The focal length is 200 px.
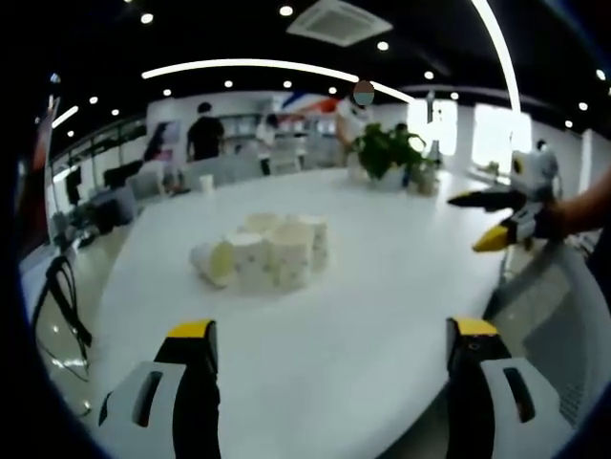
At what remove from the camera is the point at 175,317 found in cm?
24.7

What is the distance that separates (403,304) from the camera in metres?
0.29

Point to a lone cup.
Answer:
(205,184)

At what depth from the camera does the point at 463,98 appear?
3455mm

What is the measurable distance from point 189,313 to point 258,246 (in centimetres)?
16.5

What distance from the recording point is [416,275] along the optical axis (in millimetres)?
353

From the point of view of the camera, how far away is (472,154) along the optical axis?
379.9 cm

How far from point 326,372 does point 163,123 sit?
5.33m

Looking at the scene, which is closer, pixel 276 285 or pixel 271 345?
pixel 271 345

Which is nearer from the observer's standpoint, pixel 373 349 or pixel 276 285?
pixel 373 349

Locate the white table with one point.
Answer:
[382, 287]

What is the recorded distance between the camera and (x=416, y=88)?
4.12 meters

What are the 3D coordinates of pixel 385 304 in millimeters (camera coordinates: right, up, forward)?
(95, -106, 293)

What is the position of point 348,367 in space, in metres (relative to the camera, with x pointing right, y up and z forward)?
(0.029, -0.151, 0.198)

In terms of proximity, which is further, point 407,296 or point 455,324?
point 407,296

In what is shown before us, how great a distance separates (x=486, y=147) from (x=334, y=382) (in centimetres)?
559.3

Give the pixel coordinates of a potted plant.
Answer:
(387,153)

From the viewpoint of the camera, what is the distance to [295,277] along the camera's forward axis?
316 mm

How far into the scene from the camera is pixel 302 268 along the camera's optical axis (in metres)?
0.31

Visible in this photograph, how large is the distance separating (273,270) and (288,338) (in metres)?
0.11
